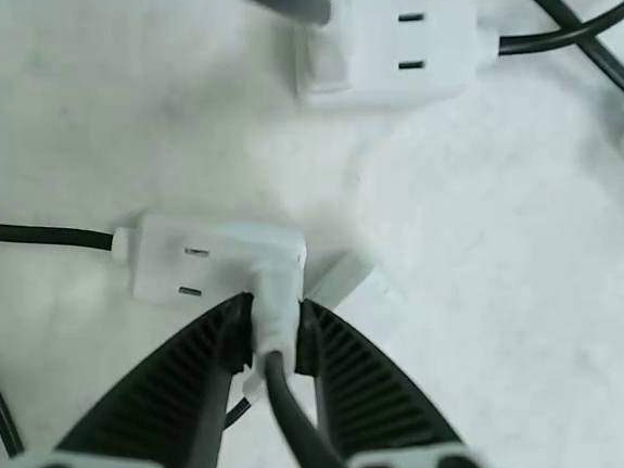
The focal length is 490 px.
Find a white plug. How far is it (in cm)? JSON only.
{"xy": [391, 49], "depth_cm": 13.5}
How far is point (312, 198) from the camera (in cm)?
15.6
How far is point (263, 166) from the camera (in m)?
0.155
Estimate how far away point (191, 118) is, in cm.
15.2
